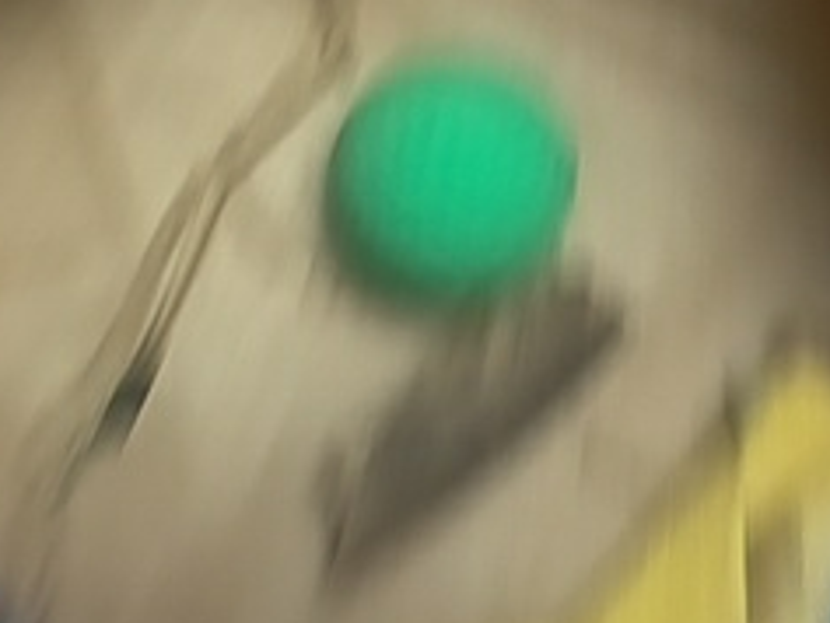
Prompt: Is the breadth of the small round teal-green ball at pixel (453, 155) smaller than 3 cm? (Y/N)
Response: N

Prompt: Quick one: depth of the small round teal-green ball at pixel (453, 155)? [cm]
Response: 18.9 cm

